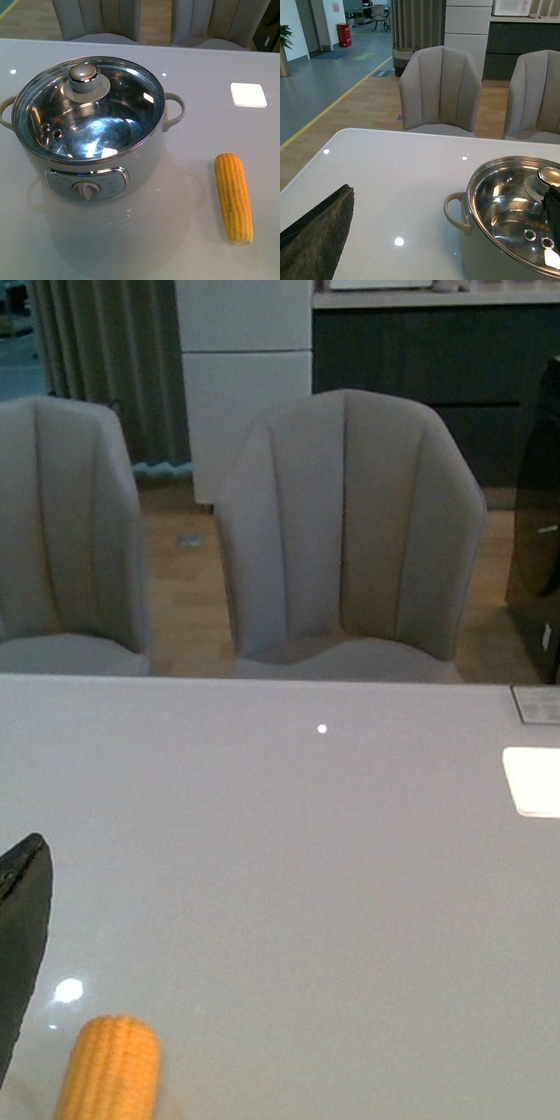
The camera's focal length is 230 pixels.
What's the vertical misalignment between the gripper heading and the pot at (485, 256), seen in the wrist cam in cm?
24.1 centimetres down
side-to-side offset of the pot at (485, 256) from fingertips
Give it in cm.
7.7 centimetres right
